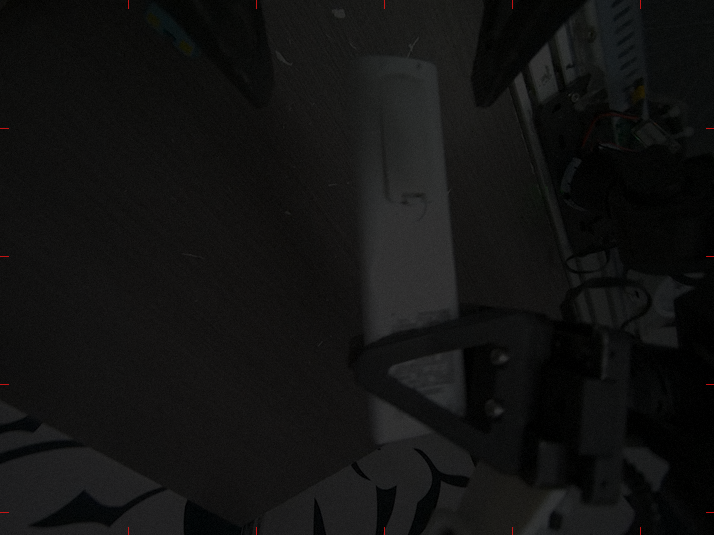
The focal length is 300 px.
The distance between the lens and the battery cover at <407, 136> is 146 millimeters.
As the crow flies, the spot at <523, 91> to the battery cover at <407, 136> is 235 millimeters.
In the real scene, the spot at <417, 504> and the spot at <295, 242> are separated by 461 millimeters, point to point.
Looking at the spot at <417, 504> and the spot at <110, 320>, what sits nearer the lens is the spot at <110, 320>.
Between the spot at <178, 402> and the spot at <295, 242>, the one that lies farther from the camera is the spot at <178, 402>.
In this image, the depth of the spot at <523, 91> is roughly 296 millimeters.
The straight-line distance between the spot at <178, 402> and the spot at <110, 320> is 143 millimeters.
